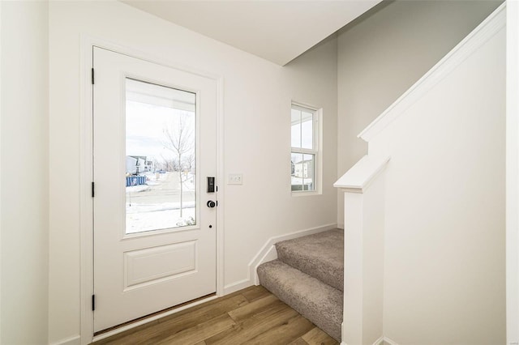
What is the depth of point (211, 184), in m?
1.981
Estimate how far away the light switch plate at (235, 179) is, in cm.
212.9
